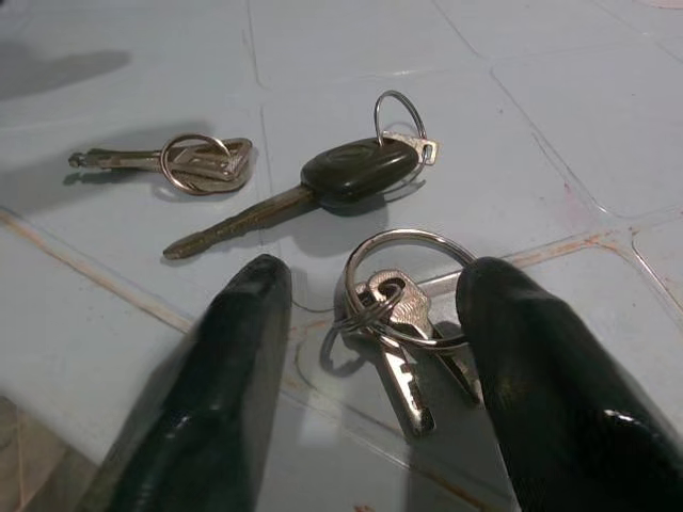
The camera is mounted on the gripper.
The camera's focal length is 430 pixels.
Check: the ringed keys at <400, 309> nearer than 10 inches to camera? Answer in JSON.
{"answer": true}

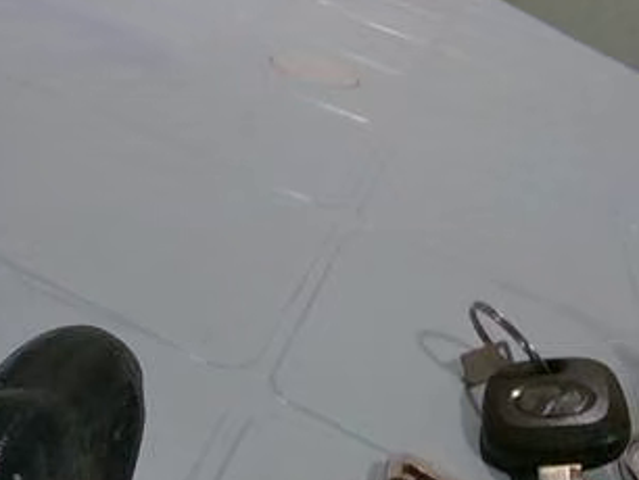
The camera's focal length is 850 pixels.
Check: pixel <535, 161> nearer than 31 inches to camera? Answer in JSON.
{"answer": true}

